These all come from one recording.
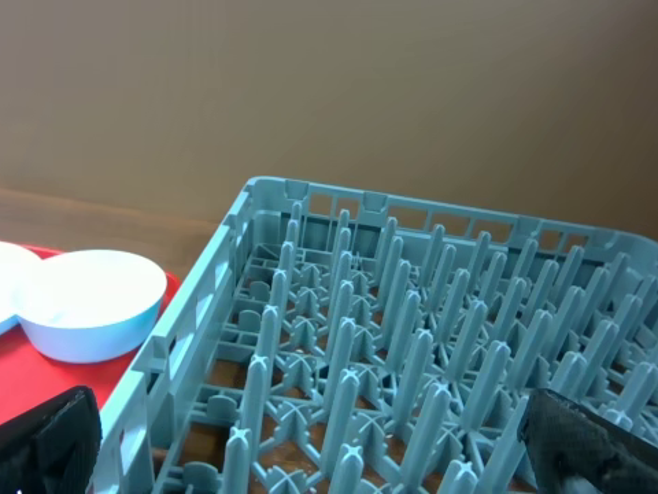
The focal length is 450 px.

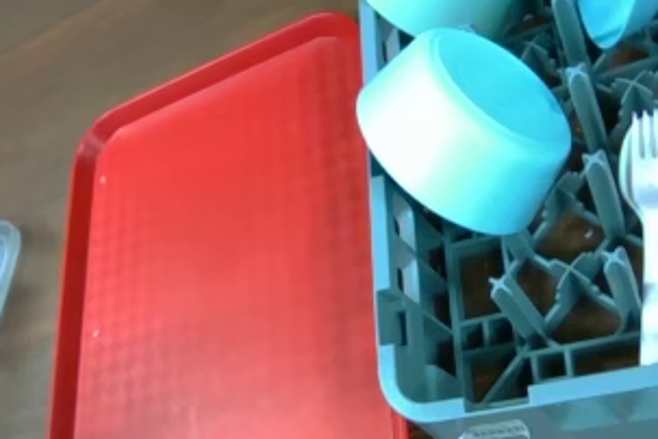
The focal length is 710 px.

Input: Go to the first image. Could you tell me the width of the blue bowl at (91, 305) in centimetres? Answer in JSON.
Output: {"result_cm": 10.3}
